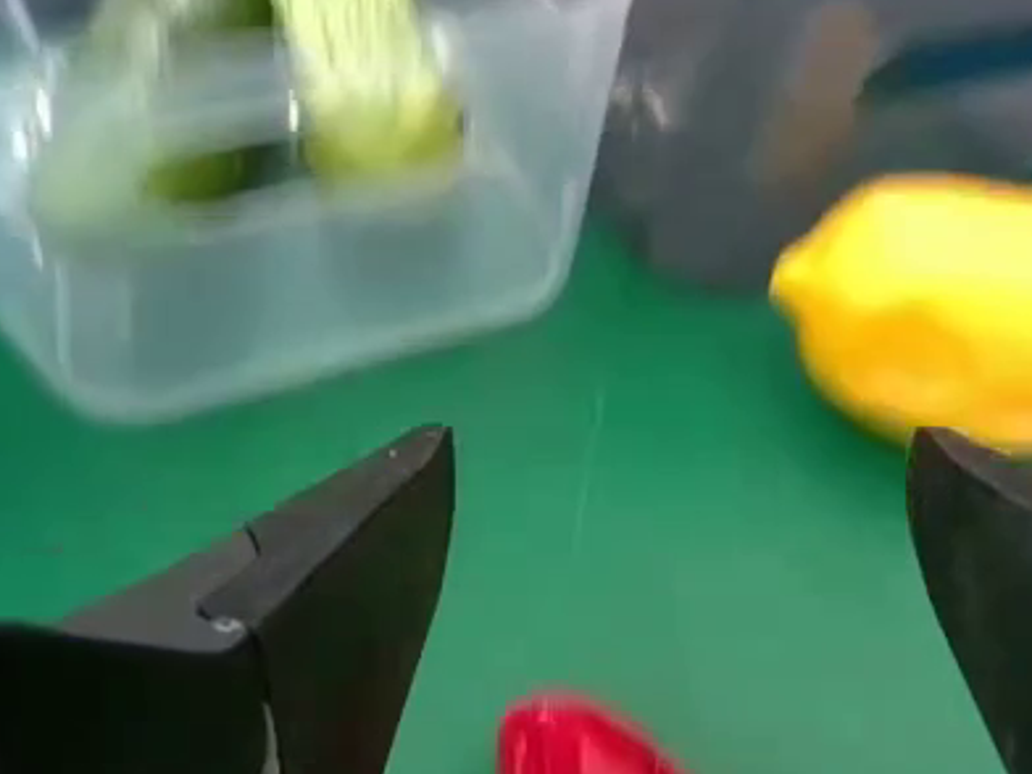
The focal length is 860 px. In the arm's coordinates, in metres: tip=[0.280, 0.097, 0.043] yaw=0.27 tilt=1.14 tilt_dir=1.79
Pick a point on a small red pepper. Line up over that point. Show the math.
Small red pepper: at (583, 743)
Where the gripper would land: (602, 665)
Gap right in the picture ≈ -0.005 m
Gap up in the picture ≈ -0.018 m
Picture right, in the arm's axes = (cos(yaw), sin(yaw)) = (cos(0.27), sin(0.27)) = (0.964, 0.267)
Picture up, in the arm's axes = (-sin(yaw), cos(yaw)) = (-0.267, 0.964)
Move = gap right * picture right + gap up * picture up = -0.005 * (0.964, 0.267) + (-0.018) * (-0.267, 0.964) = (0.000, -0.019) m
Goal = tip + move = (0.280, 0.097) + (0.000, -0.019) = (0.280, 0.078) m
Distance to move = sqrt(0.000^2 + (-0.019)^2) = 0.019 m
Lined up before moving (within 0.02 m)? 0.019 < 0.02, so yes
